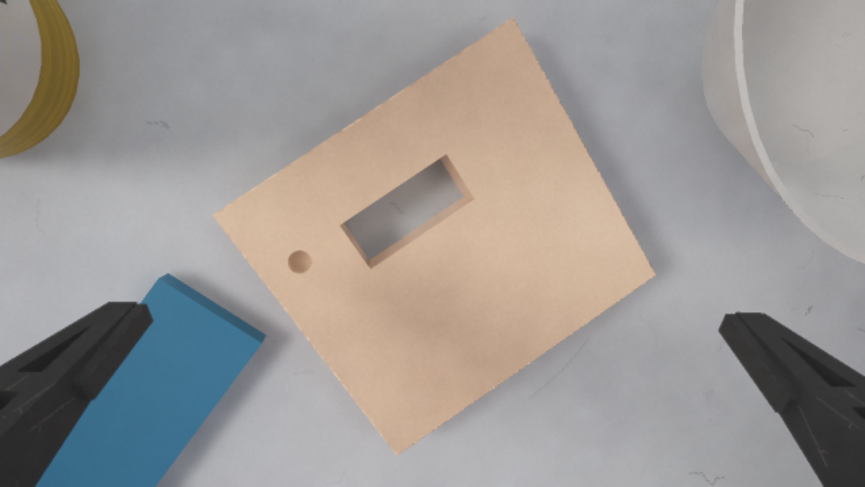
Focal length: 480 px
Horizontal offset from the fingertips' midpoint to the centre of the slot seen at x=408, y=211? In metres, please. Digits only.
0.014
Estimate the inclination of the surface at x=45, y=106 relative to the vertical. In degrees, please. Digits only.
0
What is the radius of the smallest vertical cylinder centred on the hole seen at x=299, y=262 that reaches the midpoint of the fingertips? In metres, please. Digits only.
0.028
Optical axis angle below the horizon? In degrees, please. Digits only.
78
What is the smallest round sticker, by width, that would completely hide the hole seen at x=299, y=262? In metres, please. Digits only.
0.006
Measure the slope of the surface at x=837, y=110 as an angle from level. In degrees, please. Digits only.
0
